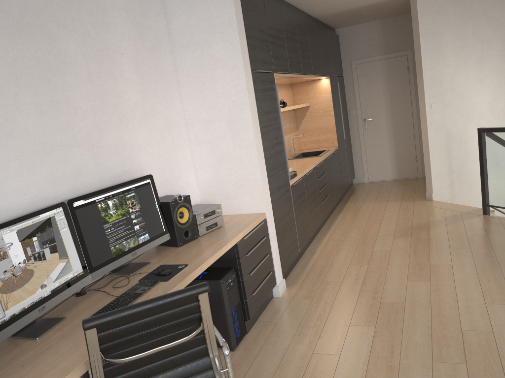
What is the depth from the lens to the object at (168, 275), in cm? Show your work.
Edge pixels: (141, 279), (187, 265)
Actual span across the view: about 28.3 cm
Apparent span = sqrt((187 - 141)^2 + (279 - 265)^2) = 48 px
Focal length: about 440 px
Depth = focal length * actual span / apparent span = 440 * 28.3 / 48 = 259.4 cm
